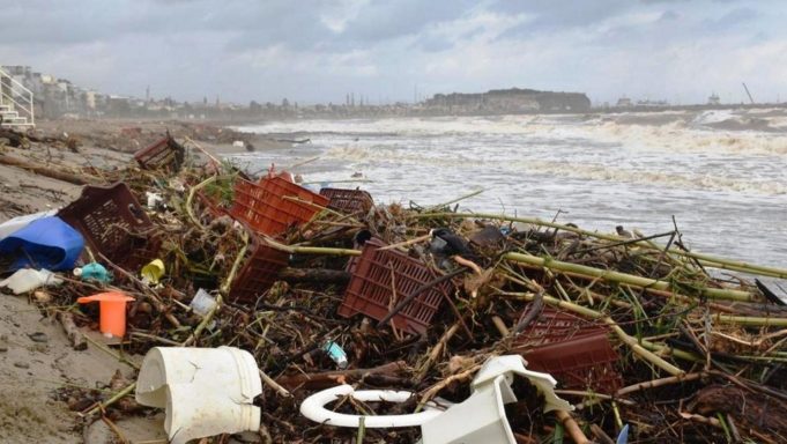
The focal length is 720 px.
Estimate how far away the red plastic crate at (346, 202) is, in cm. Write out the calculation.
Opposite edges: (319, 194), (371, 196)
Physical size: about 38.2 cm
Size in pixels = sqrt((371 - 319)^2 + (196 - 194)^2) = 52 px
Depth = focal length * physical size / size in pixels = 720 * 38.2 / 52 = 528.9 cm
